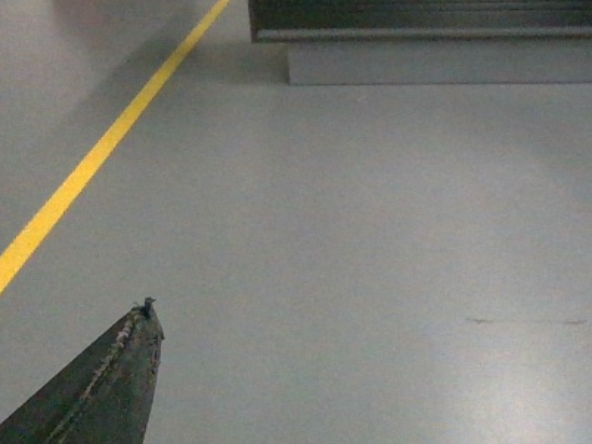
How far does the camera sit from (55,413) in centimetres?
7.8

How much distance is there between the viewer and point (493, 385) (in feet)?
2.658

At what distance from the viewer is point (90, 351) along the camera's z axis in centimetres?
9.0

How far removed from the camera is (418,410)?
79.0cm

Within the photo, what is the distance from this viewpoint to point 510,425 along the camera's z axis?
758 mm

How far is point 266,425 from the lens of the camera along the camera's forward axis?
0.795 meters
